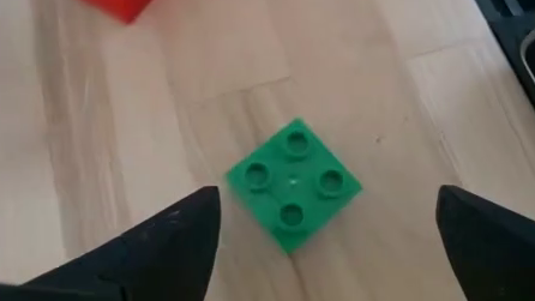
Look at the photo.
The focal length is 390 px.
Query: Tell me how far the end effector's fingertips are from the green block at (294,185). I need it in meters. Reply in plain English.
Result: 0.018 metres, roughly.
